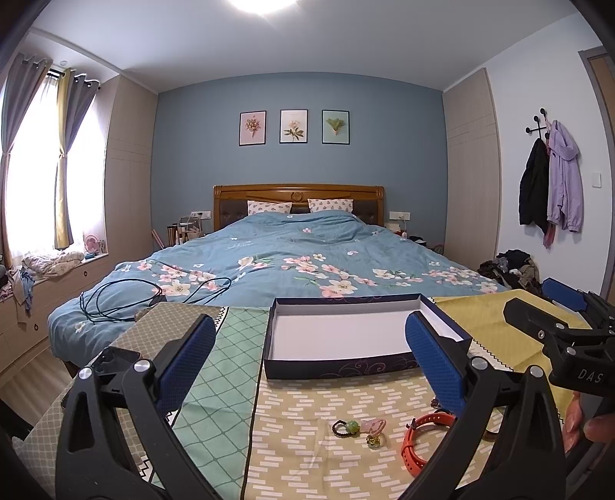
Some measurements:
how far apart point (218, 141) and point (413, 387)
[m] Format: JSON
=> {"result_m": 2.75}
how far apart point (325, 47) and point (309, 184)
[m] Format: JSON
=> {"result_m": 1.47}
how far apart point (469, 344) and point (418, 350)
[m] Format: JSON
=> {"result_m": 0.28}
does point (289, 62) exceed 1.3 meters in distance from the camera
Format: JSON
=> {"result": true}
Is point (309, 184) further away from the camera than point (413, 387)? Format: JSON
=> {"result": true}
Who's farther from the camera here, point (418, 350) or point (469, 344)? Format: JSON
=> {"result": "point (469, 344)"}
